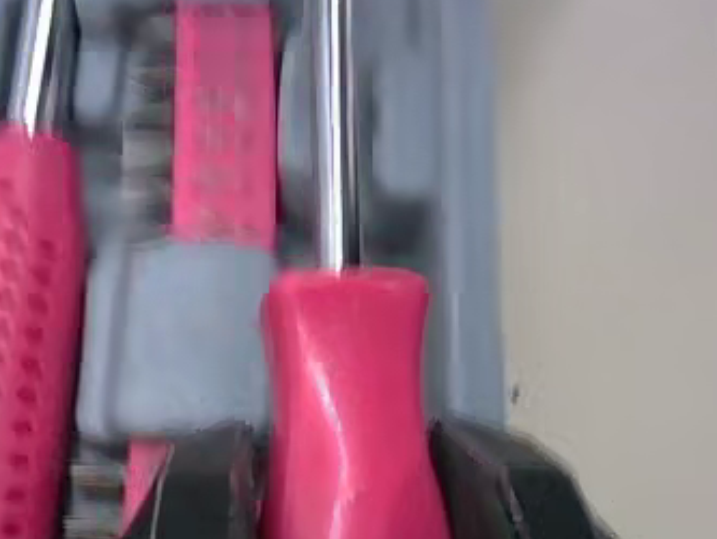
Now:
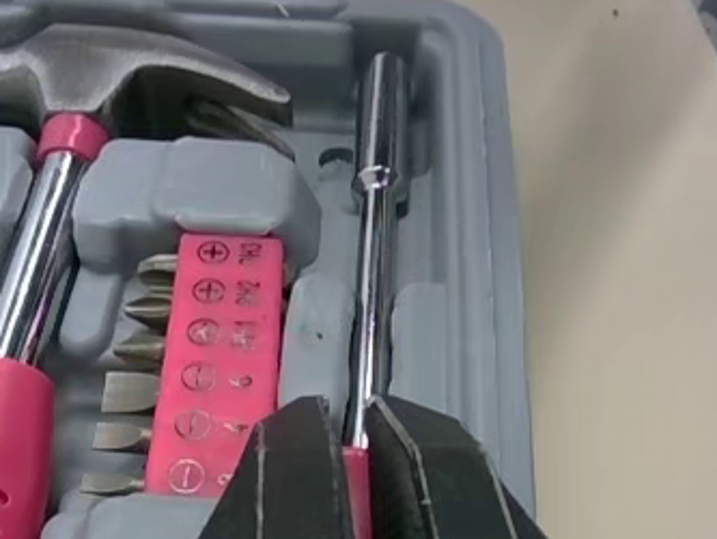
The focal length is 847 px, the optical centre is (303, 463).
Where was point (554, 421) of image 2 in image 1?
[513, 175]
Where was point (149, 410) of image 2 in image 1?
[166, 168]
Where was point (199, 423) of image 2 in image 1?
[212, 180]
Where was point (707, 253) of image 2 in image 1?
[655, 15]
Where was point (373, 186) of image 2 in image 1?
out of view
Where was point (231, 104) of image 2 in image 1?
out of view
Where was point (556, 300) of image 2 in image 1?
[518, 63]
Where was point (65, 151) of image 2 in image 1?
out of view
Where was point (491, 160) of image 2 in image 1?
out of view
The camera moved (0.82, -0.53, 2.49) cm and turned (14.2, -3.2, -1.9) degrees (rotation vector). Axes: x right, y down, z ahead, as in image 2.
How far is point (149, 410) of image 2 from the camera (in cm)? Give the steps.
Same point in image 1: (166, 168)
Lens distortion: small
With the camera's turn undone = (166, 168) rotated by (-14.2, 3.2, 1.9) degrees = (226, 387)
Parallax in x = 226 - 149 = 77 px
Pixels from centre = 226 - 303 = -77 px
Depth = (focal length × move right - pixels from centre × move ahead) / parallax = (847 × 0.82 - (-77) × 2.49) / 77 = (694.54 - (-191.73)) / 77 = 886.27 / 77 = 11.5 cm
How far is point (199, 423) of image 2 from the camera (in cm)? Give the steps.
Same point in image 1: (212, 180)
Lens distortion: small
With the camera's turn undone = (212, 180) rotated by (-14.2, 3.2, 1.9) degrees = (269, 398)
Parallax in x = 269 - 199 = 70 px
Pixels from centre = 269 - 303 = -34 px
Depth = (focal length × move right - pixels from centre × move ahead) / parallax = (847 × 0.82 - (-34) × 2.49) / 70 = (694.54 - (-84.66)) / 70 = 779.2 / 70 = 11.1 cm
